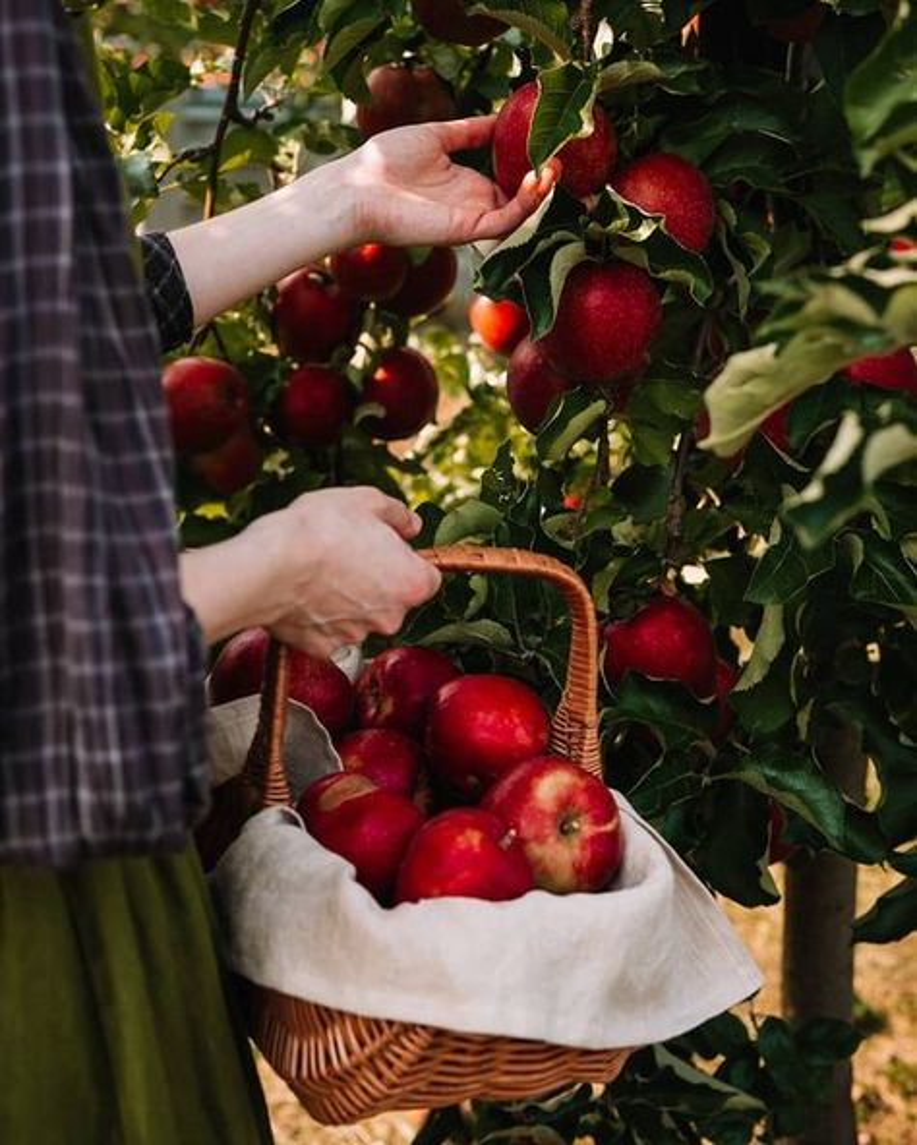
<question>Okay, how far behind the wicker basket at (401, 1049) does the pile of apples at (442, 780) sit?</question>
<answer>0.22 m.</answer>
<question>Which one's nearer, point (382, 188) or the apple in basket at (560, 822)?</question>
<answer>The apple in basket at (560, 822).</answer>
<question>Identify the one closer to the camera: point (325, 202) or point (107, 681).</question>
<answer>Point (107, 681).</answer>
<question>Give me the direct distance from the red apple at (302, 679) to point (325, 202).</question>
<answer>0.32 m.</answer>
